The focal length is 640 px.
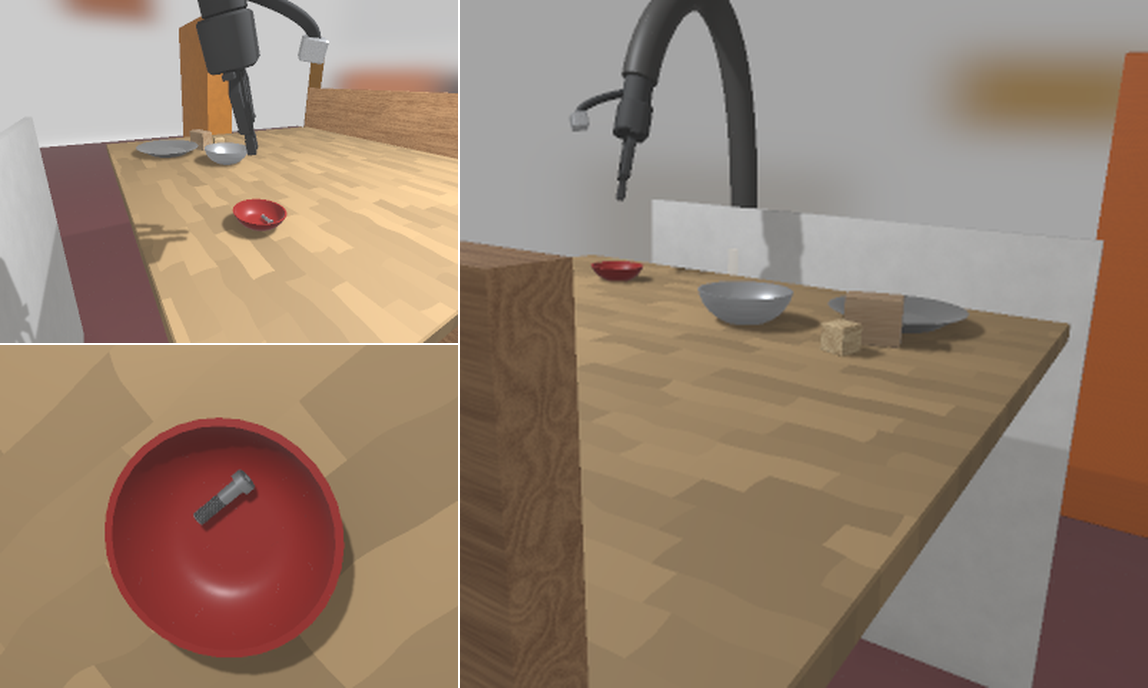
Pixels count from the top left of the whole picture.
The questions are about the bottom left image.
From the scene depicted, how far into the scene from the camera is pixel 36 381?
26.6 centimetres

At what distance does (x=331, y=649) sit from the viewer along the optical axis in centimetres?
26.0

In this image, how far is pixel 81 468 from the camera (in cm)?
26.9

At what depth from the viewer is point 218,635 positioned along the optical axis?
9.75 inches

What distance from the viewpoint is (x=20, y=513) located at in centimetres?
27.8

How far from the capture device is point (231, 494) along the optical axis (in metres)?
0.244

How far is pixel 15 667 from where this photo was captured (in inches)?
11.48

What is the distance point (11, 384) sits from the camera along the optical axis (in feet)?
0.881

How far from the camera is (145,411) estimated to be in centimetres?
25.9

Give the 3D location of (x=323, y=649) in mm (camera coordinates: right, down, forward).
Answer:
(38, 54, 261)
